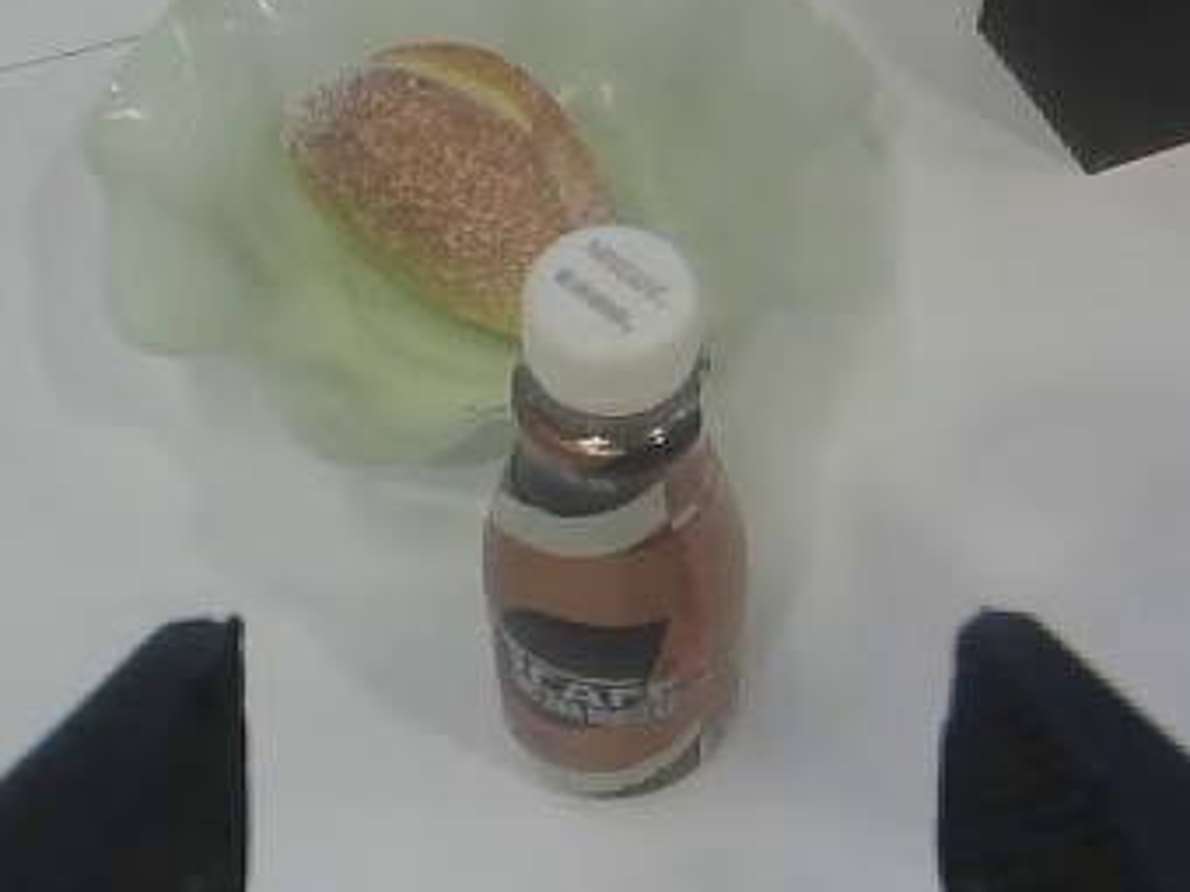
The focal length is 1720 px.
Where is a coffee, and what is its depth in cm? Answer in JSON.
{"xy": [614, 554], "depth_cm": 33.0}
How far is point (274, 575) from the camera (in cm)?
45.1
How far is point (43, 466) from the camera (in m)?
0.474
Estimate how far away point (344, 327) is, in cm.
49.8
